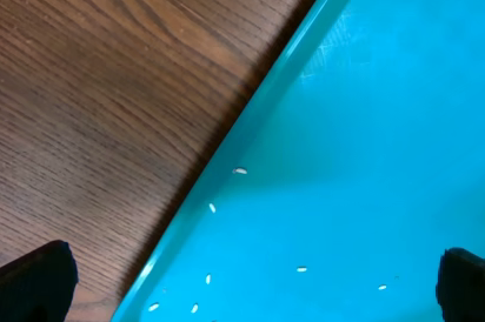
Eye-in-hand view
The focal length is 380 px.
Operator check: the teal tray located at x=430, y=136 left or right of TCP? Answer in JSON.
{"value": "right"}
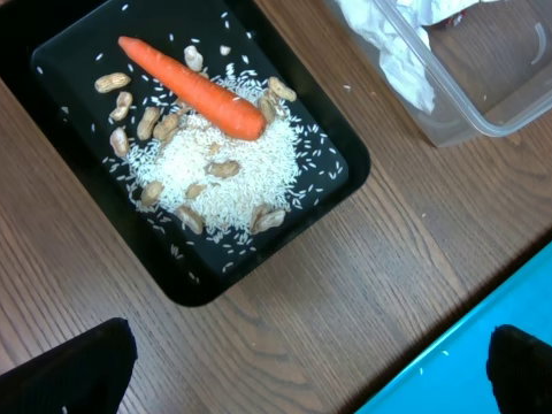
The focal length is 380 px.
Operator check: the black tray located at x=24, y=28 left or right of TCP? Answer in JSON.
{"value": "left"}
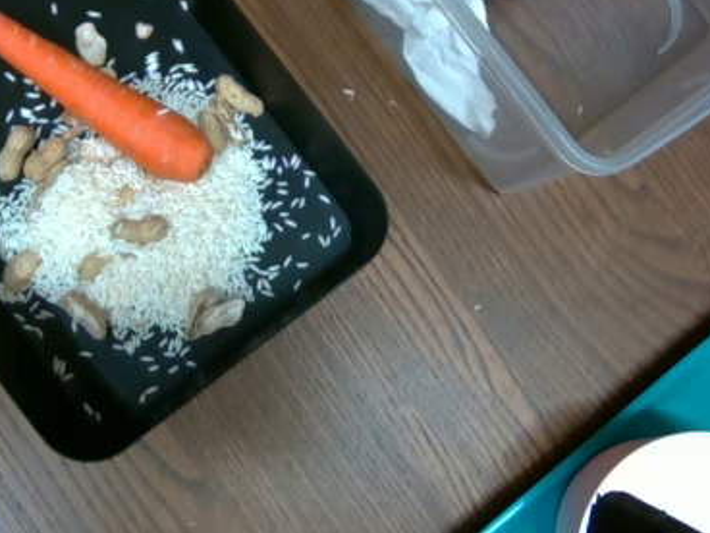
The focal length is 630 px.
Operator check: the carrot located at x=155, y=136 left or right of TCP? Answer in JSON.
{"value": "left"}
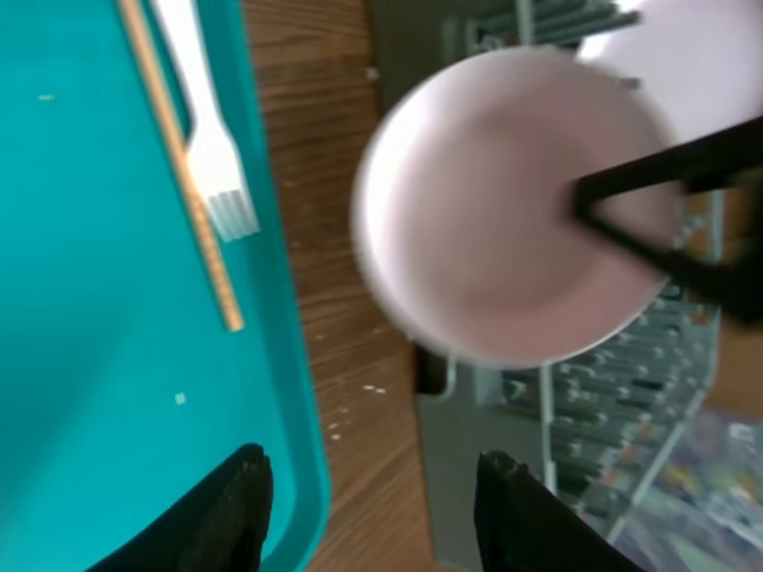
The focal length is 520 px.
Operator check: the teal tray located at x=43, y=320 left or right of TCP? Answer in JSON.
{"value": "left"}
